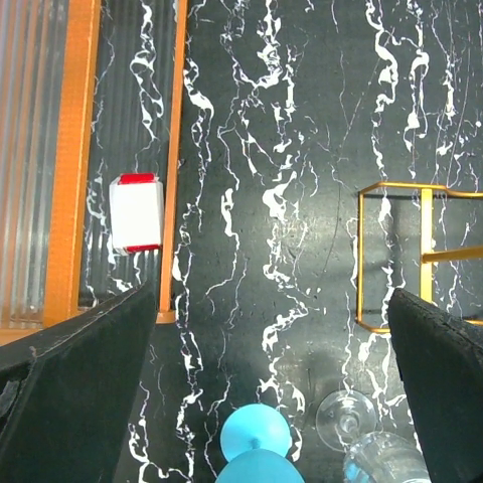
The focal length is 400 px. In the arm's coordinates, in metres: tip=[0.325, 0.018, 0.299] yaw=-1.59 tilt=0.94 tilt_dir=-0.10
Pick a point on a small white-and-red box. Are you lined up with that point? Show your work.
Small white-and-red box: pixel (136, 213)
Where the gripper would land if lowered vertically: (246, 279)
Gap right in the picture ≈ -0.113 m
Gap up in the picture ≈ 0.067 m
Picture right, in the arm's axes = (cos(yaw), sin(yaw)) = (cos(-1.59), sin(-1.59)) = (-0.019, -1.000)
Picture up, in the arm's axes = (-sin(yaw), cos(yaw)) = (1.000, -0.019)
Move = gap right × picture right + gap up × picture up = -0.113 × (-0.019, -1.000) + 0.067 × (1.000, -0.019) = (0.069, 0.112) m
Goal = tip + move = (0.325, 0.018) + (0.069, 0.112) = (0.394, 0.130) m
Length of the move = √(0.069² + 0.112²) = 0.132 m
Lined up (within 0.02 m)? 0.132 ≥ 0.02, so no
